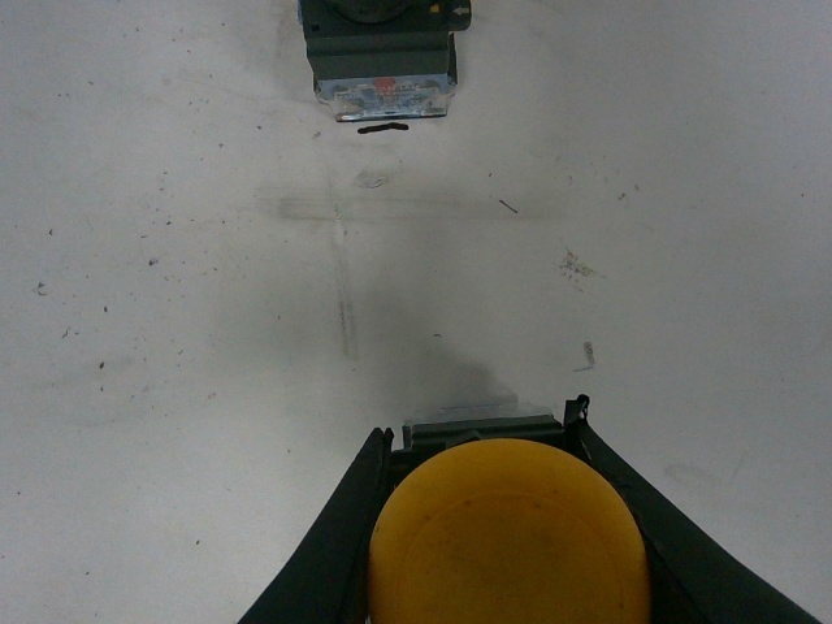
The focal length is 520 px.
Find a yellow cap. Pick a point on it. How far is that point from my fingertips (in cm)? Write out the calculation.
Where the fingertips would meet: at (457, 434), depth: about 10.0 cm
Yellow cap: at (503, 532), depth: about 6.5 cm
Ahead = object depth - fingertip depth = 6.5 - 10.0 = -3.5 cm
Right of the fingertips: about 0.3 cm
Down from the fingertips: about 0.5 cm
Straight-line distance = sqrt(ahead^2 + right^2 + down^2) = sqrt((-3.5)^2 + 0.3^2 + 0.5^2) = 3.5 cm
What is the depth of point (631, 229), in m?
0.144
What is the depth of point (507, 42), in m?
0.148
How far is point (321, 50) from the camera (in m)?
0.114
